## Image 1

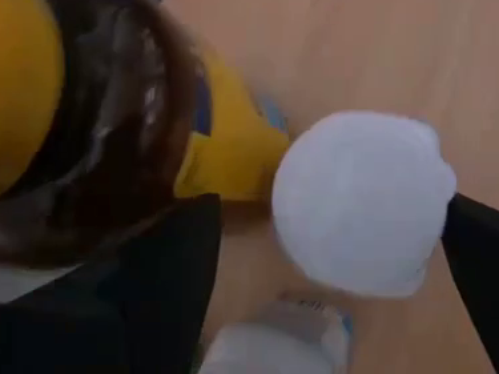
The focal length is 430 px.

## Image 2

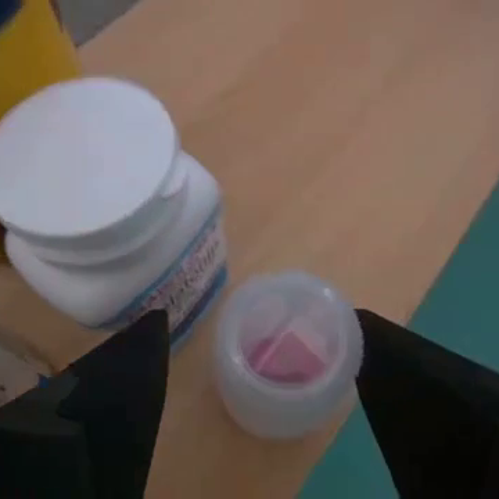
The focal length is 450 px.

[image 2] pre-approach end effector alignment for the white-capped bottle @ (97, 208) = 1.3 inches to the left, then 1.4 inches up
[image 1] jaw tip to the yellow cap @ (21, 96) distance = 2.8 inches
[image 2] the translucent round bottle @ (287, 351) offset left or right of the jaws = 0.2 inches to the right
